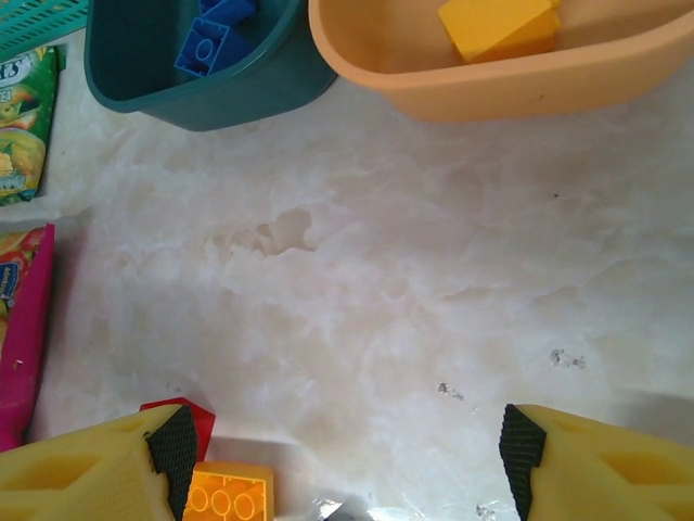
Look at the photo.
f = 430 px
How much reach is still needed along the approach axis to get level with the orange lego at x=228, y=491 in millimetres? Number only.
Answer:
84
From the tips of the fingers, how far forward along the approach axis is the orange container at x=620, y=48 in millimetres? Number only.
Answer:
75
Measure how far the orange container sits above or below the gripper's centerline in the wrist view. Report lengths in millimetres. Number only. Count down as positive.
Answer:
-76
From the camera's perspective on the wrist, up or down to point at the orange lego at x=228, y=491?
Answer:
down
Estimate the left/right move needed to align the gripper with the orange lego at x=228, y=491. Report lengths in millimetres. Number only. Count right as positive.
Answer:
-64
